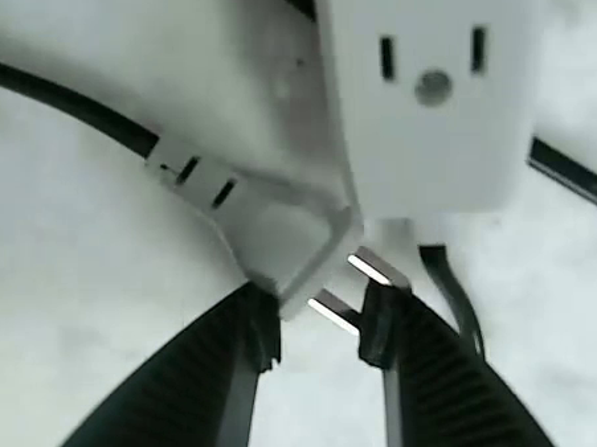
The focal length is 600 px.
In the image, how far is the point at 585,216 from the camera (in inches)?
4.84

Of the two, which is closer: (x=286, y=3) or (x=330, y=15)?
(x=330, y=15)

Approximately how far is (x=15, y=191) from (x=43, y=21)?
0.031 meters

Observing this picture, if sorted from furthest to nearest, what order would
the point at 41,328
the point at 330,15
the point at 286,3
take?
the point at 41,328
the point at 286,3
the point at 330,15

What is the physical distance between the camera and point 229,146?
11.2 centimetres

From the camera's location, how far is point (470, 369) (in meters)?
0.100

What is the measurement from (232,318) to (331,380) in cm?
3.5

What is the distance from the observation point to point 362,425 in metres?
0.142

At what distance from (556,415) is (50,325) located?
0.118 m

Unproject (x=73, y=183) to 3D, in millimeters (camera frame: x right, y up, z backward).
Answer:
(-42, 7, -113)

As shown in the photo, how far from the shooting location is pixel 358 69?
0.282ft

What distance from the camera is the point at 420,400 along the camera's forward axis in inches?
3.72

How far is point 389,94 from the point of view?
0.290ft

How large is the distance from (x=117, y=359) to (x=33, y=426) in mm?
26

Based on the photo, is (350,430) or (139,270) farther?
(350,430)

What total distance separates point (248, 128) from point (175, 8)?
24mm

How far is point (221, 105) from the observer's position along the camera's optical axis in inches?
4.29

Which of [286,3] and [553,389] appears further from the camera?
[553,389]

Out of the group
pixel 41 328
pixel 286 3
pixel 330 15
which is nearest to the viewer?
pixel 330 15

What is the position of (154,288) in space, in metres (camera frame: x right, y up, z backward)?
(-0.029, -0.013, -0.124)

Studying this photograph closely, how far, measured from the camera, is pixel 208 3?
0.102 metres

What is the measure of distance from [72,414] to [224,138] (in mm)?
72

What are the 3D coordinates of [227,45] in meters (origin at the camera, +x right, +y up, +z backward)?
(-0.012, 0.031, -0.105)
